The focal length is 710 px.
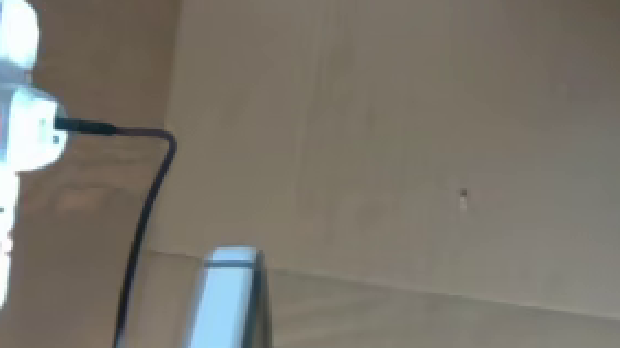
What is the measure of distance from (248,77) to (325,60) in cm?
9.2

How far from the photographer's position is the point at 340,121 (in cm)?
82.3

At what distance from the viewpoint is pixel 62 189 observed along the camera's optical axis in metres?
0.599

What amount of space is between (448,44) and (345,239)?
0.249 metres

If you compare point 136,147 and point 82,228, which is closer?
point 82,228

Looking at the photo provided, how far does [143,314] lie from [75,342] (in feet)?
0.572

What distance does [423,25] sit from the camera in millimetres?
817

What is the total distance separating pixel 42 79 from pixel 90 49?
89mm

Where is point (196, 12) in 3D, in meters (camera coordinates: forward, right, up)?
(0.851, -0.136, 0.192)

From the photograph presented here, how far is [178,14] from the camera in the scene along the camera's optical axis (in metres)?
0.854

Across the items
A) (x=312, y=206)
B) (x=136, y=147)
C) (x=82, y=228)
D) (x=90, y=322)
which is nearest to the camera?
(x=82, y=228)

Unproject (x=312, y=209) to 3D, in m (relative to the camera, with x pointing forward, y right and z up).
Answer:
(0.821, 0.002, -0.041)

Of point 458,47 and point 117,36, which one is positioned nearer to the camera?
point 117,36

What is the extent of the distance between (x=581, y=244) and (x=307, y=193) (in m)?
0.308

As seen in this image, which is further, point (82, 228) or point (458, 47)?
point (458, 47)

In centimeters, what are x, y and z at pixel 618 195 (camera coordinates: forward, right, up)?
(78.0, 33.6, -2.4)

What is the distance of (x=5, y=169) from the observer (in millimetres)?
448

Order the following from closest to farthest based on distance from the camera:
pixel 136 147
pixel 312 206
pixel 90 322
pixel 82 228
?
1. pixel 82 228
2. pixel 90 322
3. pixel 136 147
4. pixel 312 206

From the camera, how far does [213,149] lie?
83.6 cm

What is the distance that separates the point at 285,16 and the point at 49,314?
16.97 inches

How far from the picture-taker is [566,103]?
79.2cm

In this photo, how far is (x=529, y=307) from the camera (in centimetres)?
78.9

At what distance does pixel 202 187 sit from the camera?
835 mm
